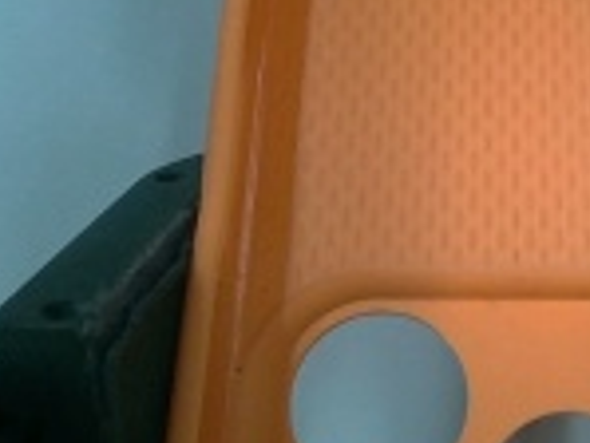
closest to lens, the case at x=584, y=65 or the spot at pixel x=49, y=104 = The case at x=584, y=65
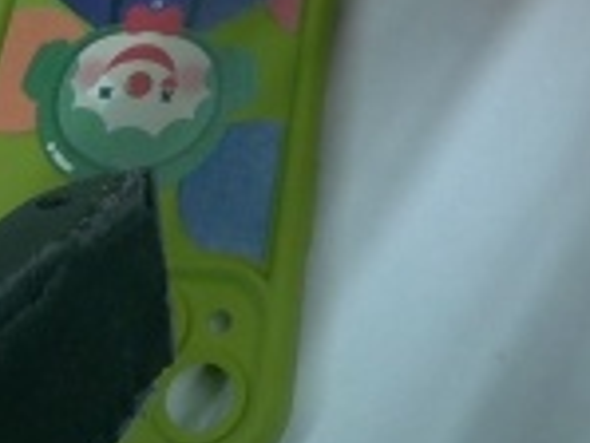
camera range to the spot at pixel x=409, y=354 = 17.9 centimeters
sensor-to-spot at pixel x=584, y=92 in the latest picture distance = 18.9 centimeters
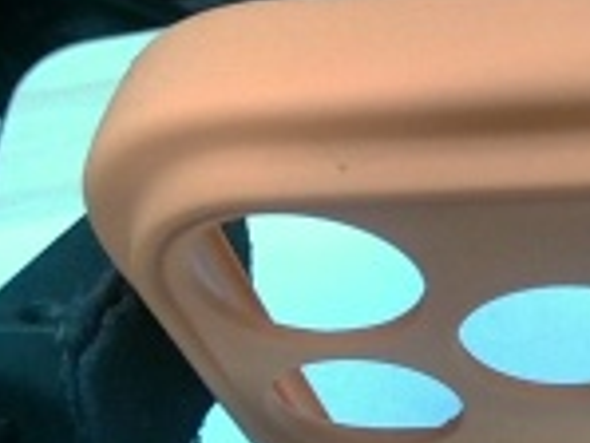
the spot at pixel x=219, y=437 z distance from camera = 24.4 centimeters
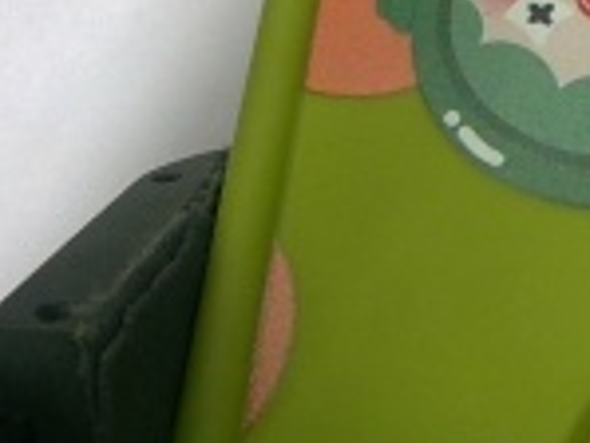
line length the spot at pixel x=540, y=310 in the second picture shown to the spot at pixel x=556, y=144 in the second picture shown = 3.8 centimeters
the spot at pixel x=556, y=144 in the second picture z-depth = 18.7 centimeters
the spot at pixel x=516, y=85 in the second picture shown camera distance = 19.3 centimeters
